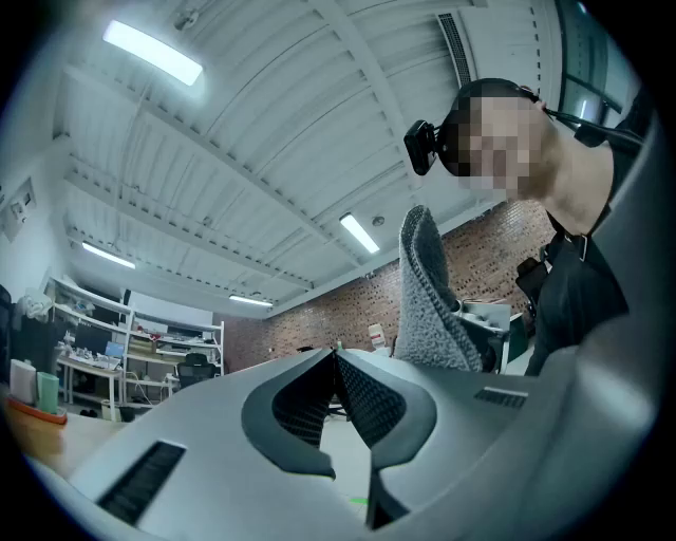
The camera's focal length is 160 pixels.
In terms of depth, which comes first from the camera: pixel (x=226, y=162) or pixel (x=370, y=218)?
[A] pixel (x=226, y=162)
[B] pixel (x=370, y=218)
[A]
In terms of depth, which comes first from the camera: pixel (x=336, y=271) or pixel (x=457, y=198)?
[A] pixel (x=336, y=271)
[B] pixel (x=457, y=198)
[B]
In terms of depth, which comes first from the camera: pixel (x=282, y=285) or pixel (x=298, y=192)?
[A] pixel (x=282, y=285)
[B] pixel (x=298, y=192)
[B]
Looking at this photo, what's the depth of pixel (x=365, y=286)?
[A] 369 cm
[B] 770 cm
[A]
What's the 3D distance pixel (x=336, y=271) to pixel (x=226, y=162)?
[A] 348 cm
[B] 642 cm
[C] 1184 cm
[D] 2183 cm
[A]
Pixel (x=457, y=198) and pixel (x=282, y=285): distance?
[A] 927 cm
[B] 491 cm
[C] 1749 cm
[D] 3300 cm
[B]
